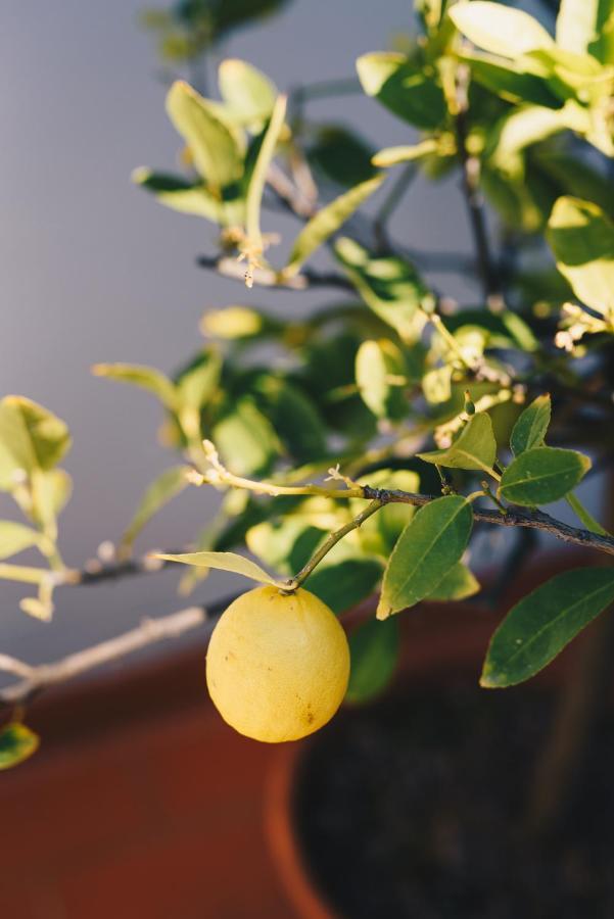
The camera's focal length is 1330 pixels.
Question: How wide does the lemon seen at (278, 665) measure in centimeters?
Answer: around 5.8 cm

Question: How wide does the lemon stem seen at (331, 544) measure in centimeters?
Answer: around 0.4 cm

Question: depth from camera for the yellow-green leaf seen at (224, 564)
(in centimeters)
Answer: around 48.7 cm

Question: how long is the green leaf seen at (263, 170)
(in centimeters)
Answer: around 7.7 cm

